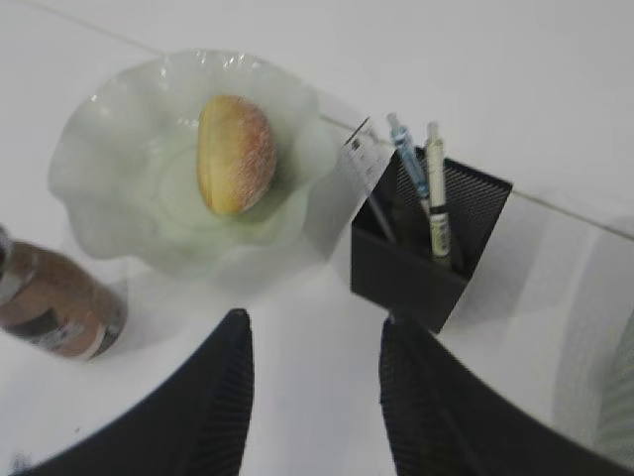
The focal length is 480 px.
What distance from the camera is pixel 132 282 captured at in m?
0.383

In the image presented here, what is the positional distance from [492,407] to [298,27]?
0.502 metres

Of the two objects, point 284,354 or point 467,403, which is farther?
point 284,354

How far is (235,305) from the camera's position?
1.209ft

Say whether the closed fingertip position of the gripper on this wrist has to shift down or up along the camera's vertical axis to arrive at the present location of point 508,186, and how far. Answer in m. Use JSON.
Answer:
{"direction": "up", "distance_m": 0.044}

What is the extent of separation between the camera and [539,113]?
0.444m

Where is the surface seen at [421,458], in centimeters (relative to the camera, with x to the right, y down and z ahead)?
(1.8, 4.1, 8.5)

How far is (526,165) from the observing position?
41.7 cm

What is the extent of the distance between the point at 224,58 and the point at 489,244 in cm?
27.5

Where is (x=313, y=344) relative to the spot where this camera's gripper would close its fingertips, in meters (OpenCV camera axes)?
(-0.003, 0.065, 0.230)

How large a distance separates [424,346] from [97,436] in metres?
0.058

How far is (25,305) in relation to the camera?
0.272 metres

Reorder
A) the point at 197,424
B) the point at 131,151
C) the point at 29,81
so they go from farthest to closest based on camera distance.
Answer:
the point at 29,81 → the point at 131,151 → the point at 197,424

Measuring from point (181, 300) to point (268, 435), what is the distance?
11.9 centimetres

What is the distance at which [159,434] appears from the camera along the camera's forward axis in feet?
0.227

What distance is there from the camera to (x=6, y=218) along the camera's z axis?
0.424 m

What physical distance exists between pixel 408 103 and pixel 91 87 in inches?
12.51

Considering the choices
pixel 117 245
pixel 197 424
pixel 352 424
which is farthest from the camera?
pixel 117 245

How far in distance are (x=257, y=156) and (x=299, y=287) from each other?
10.5 cm

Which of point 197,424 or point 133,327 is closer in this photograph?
point 197,424

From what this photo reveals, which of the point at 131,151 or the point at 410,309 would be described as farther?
the point at 131,151

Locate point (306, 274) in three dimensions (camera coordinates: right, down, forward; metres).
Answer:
(-0.010, 0.043, 0.378)

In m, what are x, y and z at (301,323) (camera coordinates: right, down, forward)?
(-0.013, 0.077, 0.359)

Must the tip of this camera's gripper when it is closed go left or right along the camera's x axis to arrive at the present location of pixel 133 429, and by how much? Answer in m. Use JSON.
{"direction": "left", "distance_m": 0.026}

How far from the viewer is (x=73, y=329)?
0.307m

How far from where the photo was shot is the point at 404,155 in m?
0.292

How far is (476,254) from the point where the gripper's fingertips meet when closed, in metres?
0.192
